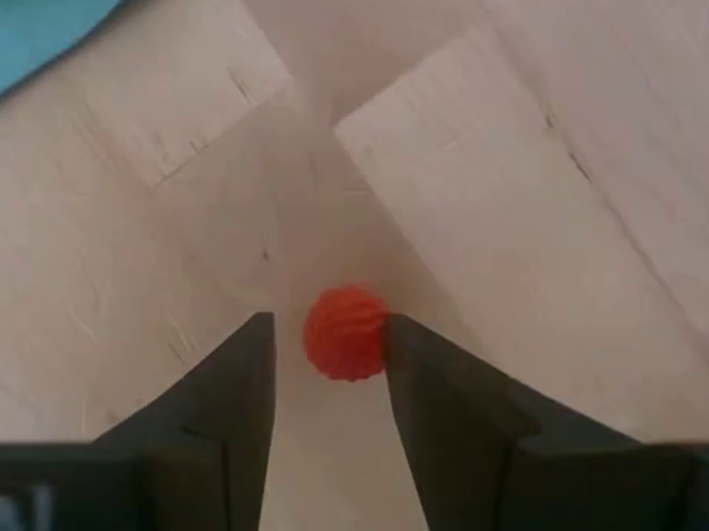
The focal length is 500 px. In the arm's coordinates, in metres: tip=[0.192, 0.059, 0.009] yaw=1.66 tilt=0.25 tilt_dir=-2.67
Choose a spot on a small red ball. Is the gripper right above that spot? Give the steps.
Small red ball: at (345, 332)
Where the gripper would land: (341, 331)
Offset right in the picture ≈ 0.001 m
Offset up in the picture ≈ 0.000 m
Picture right, in the arm's axes = (cos(yaw), sin(yaw)) = (cos(1.66), sin(1.66)) = (-0.089, 0.996)
Picture up, in the arm's axes = (-sin(yaw), cos(yaw)) = (-0.996, -0.089)
Move = offset right × picture right + offset up × picture up = 0.001 × (-0.089, 0.996) + 0.000 × (-0.996, -0.089) = (0.000, 0.001) m
New position = tip + move = (0.192, 0.059) + (0.000, 0.001) = (0.192, 0.060) m
Distance to move = √(0.000² + 0.001²) = 0.001 m
Lined up (within 0.02 m)? 0.001 < 0.02, so yes
